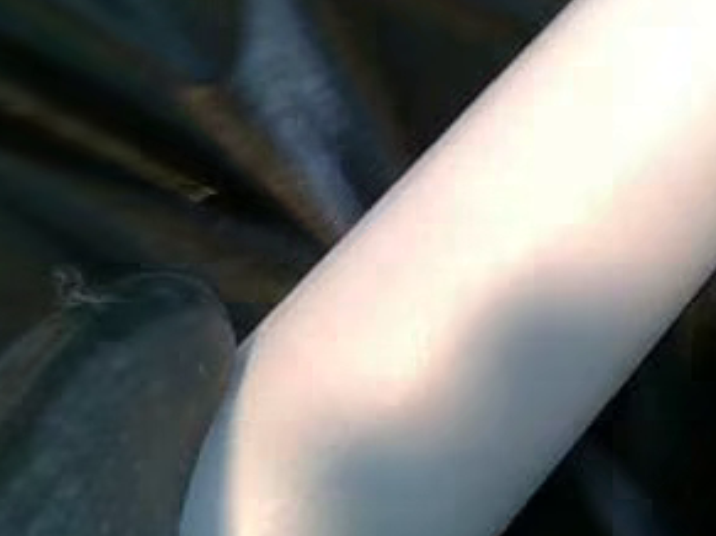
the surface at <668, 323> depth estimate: 11 centimetres.
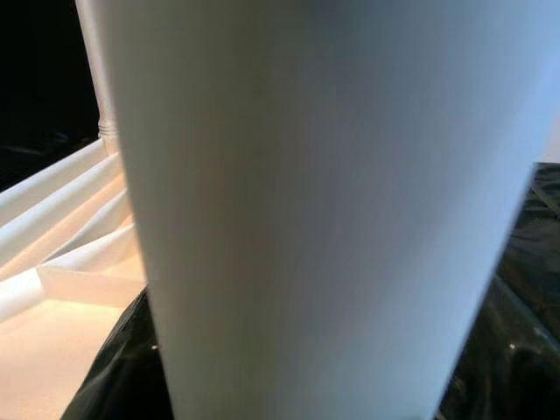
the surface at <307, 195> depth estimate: 5 centimetres.
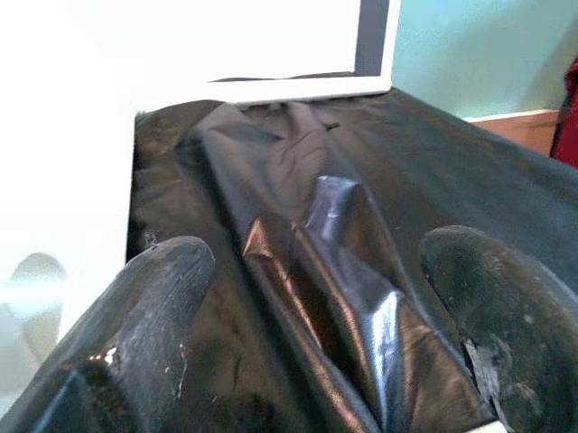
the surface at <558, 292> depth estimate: 6 centimetres.
